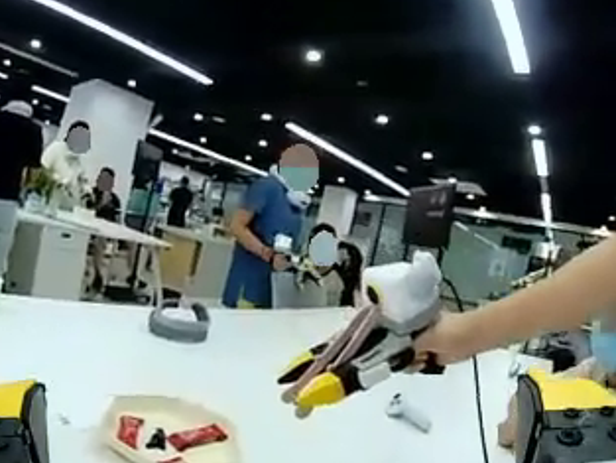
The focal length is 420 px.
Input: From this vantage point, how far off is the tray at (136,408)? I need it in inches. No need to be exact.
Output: 23 in
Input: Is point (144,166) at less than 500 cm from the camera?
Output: yes
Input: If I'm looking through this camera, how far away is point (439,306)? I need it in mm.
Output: 433 mm
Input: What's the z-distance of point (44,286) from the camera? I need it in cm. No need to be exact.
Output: 249 cm
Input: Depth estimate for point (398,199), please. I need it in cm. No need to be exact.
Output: 616 cm
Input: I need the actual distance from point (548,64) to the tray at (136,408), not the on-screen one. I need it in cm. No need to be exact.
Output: 360 cm
